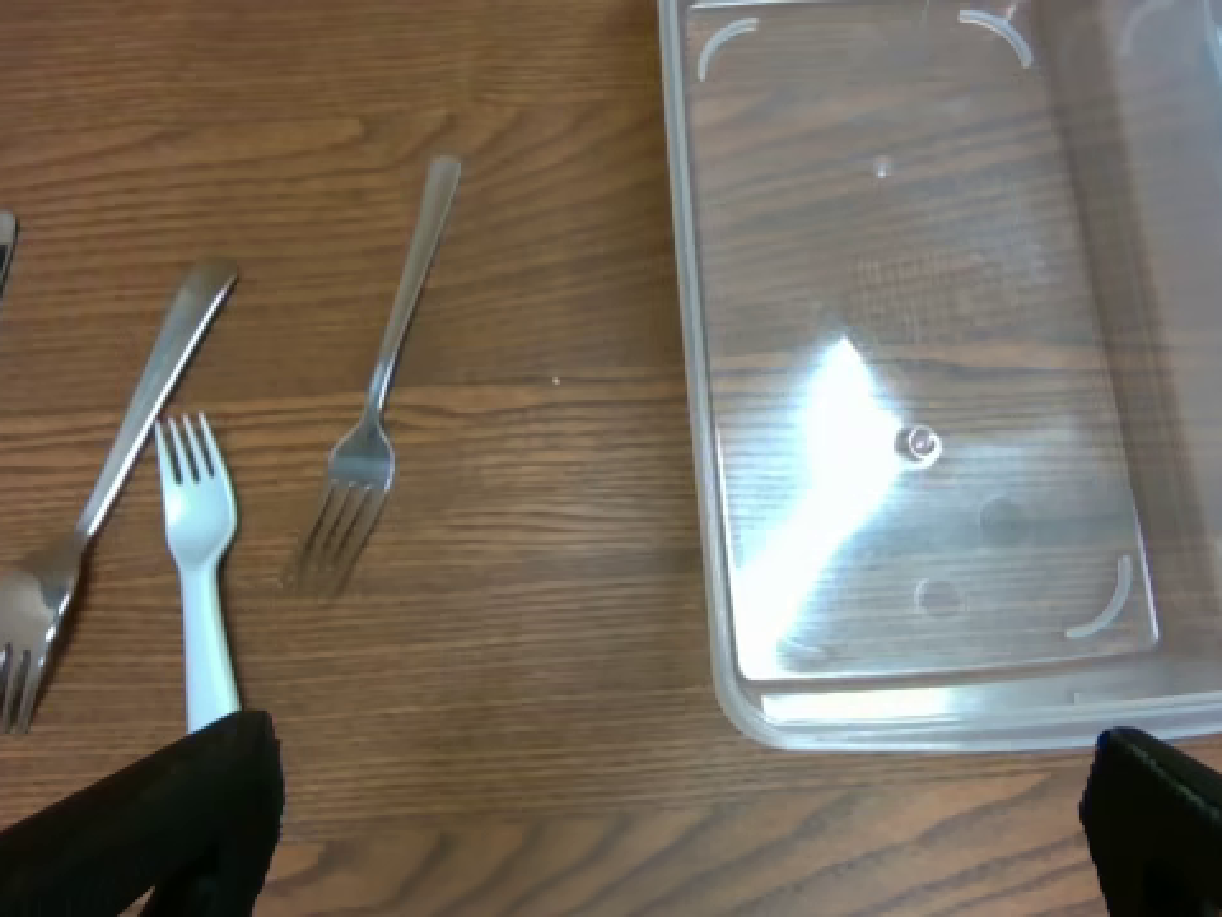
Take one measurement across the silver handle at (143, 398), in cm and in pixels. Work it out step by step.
Physical size: about 10.8 cm
Edges: (82, 512), (220, 260)
Size in pixels = sqrt((220 - 82)^2 + (512 - 260)^2) = 287 px
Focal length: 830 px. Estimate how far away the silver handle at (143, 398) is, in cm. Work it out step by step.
Depth = focal length * physical size / size in pixels = 830 * 10.8 / 287 = 31.2 cm
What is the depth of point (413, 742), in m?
0.287
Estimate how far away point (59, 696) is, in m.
0.287
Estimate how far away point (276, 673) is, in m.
0.291
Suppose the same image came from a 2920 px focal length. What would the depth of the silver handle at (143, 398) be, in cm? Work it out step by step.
Depth = focal length * physical size / size in pixels = 2920 * 10.8 / 287 = 109.9 cm
